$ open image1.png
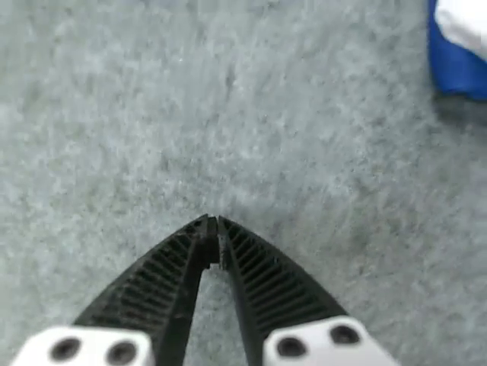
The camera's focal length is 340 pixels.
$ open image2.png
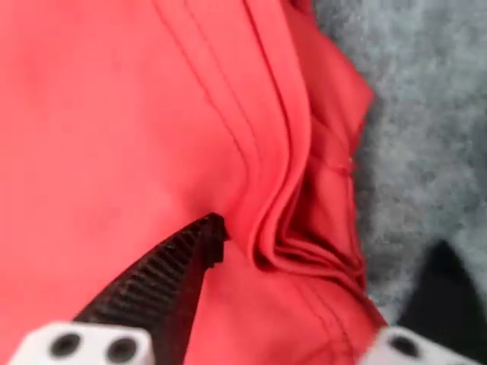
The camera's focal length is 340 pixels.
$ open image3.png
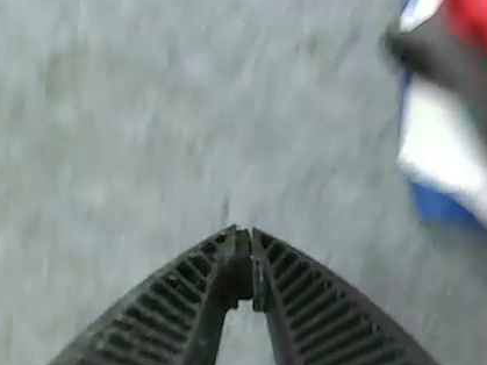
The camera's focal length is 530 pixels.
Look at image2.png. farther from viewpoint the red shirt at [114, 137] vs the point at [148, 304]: the red shirt at [114, 137]
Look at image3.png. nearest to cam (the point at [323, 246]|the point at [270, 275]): the point at [270, 275]
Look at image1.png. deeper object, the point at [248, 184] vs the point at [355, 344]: the point at [248, 184]
